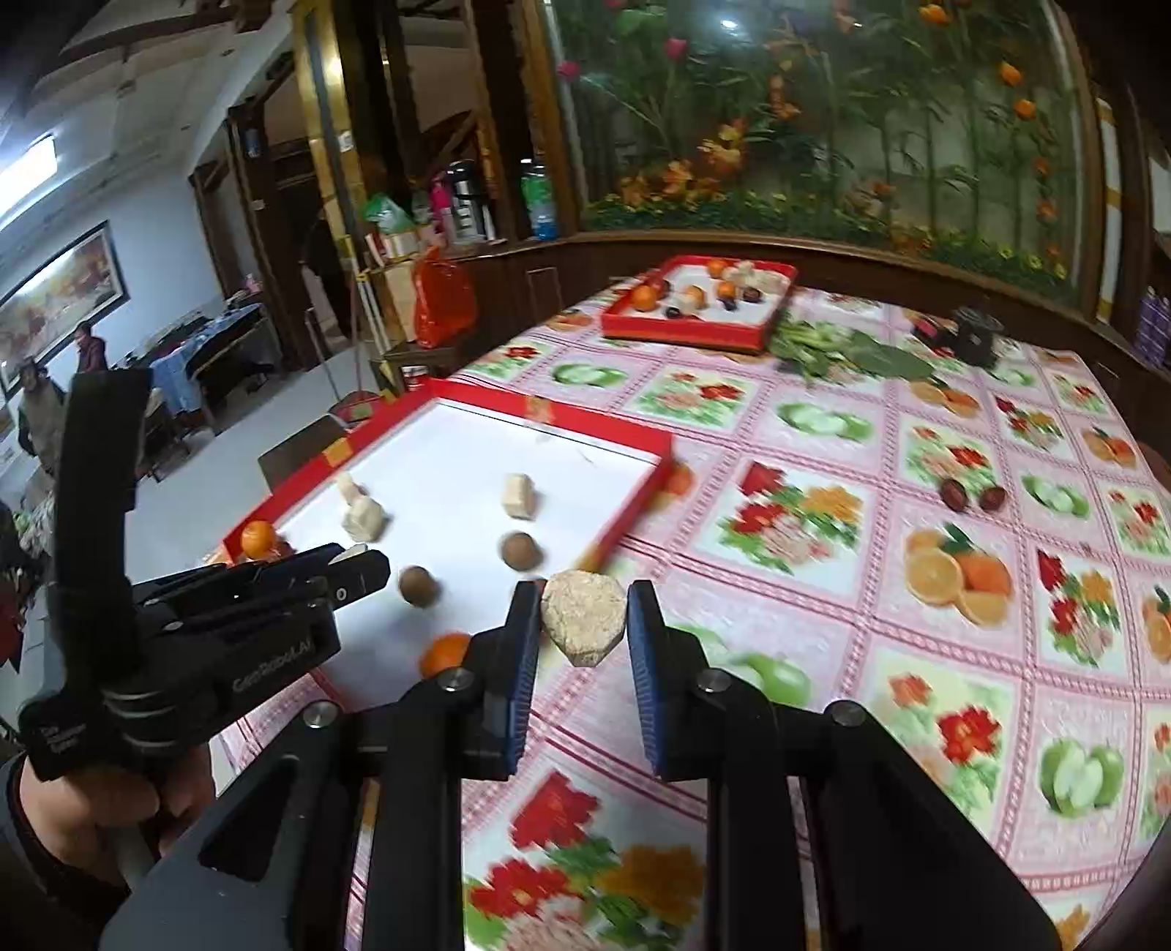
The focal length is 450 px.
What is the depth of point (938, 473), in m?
0.231
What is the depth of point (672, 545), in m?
0.231
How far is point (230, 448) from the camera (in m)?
2.068
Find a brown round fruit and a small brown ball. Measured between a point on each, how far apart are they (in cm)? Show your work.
Brown round fruit: pixel (953, 493), depth ≈ 20.4 cm
Small brown ball: pixel (522, 553), depth ≈ 21.9 cm
Gap across the image ≈ 25.7 cm
Depth gap = 21.9 − 20.4 = 1.5 cm
Straight-line distance = √(gap across the image² + depth gap²) = √(25.7² + 1.5²) = 25.7 cm
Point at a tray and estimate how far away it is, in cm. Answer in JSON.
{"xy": [741, 328], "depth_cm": 37.5}
